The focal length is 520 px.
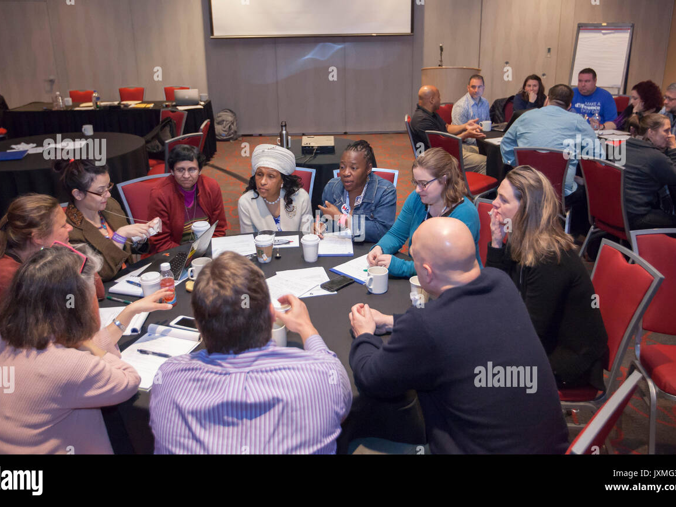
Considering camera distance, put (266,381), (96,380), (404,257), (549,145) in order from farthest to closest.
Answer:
(549,145), (404,257), (96,380), (266,381)

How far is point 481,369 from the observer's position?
1.47 meters

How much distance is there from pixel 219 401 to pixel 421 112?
17.1ft

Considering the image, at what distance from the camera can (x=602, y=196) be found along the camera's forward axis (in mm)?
3968

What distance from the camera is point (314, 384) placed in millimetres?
1319

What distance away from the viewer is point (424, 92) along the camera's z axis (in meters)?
5.91

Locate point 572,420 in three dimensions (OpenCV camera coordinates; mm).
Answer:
(1200, 854, 2672)

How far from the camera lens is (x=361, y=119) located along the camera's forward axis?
10325 mm

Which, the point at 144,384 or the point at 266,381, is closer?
the point at 266,381

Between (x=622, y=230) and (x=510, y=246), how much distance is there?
2222 mm

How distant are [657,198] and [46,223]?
4.35 meters

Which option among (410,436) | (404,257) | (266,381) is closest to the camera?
(266,381)

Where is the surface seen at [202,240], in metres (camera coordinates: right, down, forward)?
(-0.66, -0.07, 2.54)

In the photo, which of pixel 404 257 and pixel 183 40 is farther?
pixel 183 40

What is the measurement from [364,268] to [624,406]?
1363 millimetres

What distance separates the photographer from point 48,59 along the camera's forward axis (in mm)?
9665

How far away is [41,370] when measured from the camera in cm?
149

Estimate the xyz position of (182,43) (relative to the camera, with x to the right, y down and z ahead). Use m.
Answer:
(-2.93, -3.95, 9.76)

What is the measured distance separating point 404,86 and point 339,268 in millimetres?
8354

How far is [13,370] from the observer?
149 centimetres

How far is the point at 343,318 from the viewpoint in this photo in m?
2.07

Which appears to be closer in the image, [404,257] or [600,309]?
[600,309]

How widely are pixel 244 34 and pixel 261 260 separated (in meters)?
8.20
